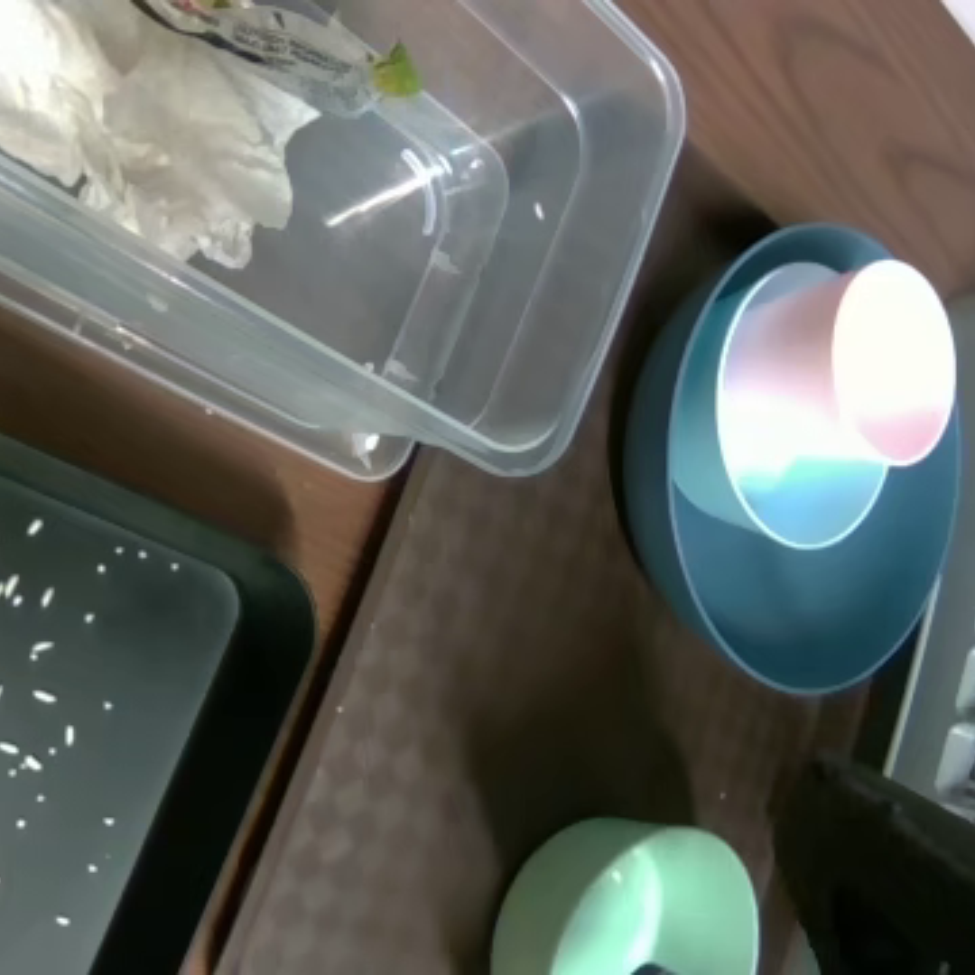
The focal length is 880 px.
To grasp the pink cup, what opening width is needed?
8.8 cm
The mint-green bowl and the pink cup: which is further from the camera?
The mint-green bowl
